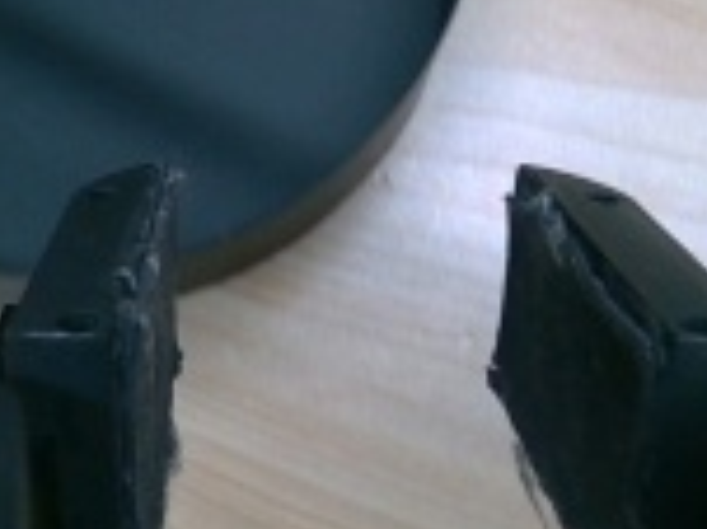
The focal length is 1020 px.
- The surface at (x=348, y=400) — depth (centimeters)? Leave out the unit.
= 19
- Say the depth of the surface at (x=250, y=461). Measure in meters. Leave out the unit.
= 0.18
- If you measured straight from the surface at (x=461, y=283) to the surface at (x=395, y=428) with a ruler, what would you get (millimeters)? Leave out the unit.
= 30
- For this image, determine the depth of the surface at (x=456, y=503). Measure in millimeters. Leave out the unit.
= 184
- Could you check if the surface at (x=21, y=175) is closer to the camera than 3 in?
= no
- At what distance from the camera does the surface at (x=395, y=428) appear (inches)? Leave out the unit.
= 7
